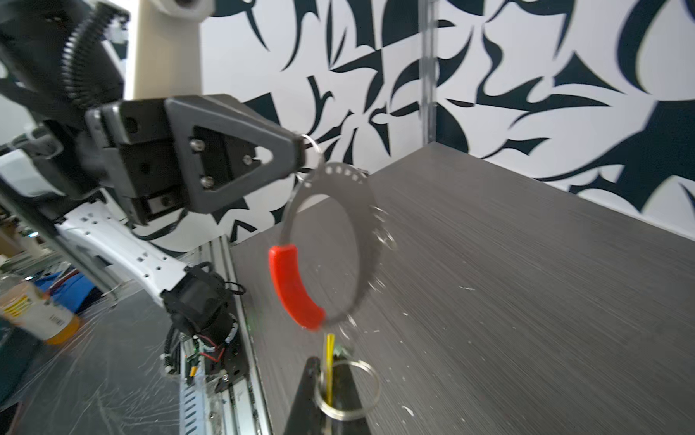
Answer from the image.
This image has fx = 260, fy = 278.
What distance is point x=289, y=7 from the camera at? 22.6 inches
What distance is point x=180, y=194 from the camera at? 6.5 inches
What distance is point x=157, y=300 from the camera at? 15.0 inches
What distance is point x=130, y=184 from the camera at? 5.4 inches
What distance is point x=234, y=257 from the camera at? 25.5 inches
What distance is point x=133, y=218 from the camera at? 5.8 inches
